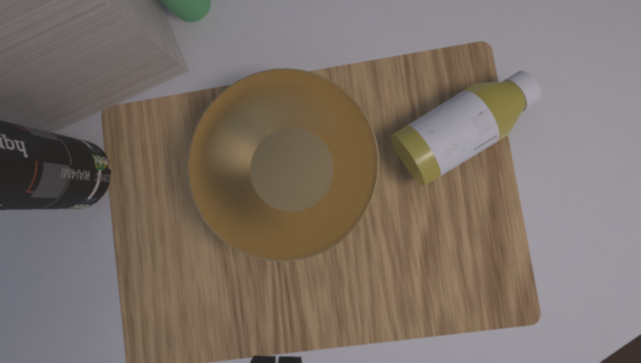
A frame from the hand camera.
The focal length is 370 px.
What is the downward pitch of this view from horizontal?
84°
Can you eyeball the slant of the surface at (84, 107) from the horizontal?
90°
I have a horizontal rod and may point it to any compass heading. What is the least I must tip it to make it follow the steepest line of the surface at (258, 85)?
61°
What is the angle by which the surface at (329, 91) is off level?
62°
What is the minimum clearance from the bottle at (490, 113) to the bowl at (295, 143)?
2 cm
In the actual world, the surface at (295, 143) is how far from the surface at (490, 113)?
16 cm
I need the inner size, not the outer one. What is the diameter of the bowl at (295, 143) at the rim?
15 cm
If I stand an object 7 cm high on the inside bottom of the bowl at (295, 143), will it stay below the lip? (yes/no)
no
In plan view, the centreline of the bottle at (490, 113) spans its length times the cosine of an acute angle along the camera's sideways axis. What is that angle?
31°
